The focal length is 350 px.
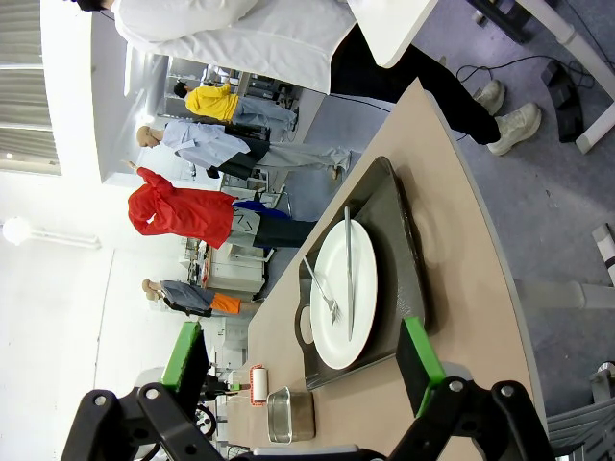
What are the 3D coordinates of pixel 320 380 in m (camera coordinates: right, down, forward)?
(0.024, 0.279, 0.638)

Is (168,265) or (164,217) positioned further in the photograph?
(168,265)

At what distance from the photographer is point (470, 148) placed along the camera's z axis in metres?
1.508

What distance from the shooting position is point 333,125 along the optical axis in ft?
10.161

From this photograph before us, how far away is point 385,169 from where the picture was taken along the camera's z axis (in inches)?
19.65

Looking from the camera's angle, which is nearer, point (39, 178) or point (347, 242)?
point (347, 242)

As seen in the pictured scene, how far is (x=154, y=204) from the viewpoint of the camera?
2539 mm

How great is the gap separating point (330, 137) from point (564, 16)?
2.360m

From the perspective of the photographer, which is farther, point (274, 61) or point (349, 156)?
point (349, 156)

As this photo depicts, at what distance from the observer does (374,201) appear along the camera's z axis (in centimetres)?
56.1

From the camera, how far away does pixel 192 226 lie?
259.0cm

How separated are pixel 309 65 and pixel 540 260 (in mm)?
1041

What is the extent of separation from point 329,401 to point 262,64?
2.931ft

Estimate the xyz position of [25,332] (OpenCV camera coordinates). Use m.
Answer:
(-4.399, 1.486, 3.977)

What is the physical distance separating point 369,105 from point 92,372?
5.086 m

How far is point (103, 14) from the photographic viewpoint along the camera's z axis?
2.372 m

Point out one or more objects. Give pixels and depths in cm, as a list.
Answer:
- plate (341,288): 60.9 cm

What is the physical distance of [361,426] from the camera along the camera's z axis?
487 mm
